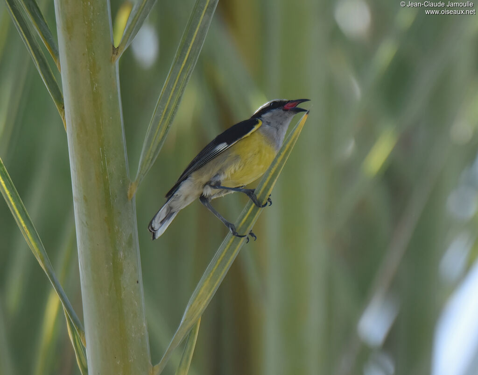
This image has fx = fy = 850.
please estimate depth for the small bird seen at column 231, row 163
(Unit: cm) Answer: 43.8 cm
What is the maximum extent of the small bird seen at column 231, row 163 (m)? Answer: 0.105 m
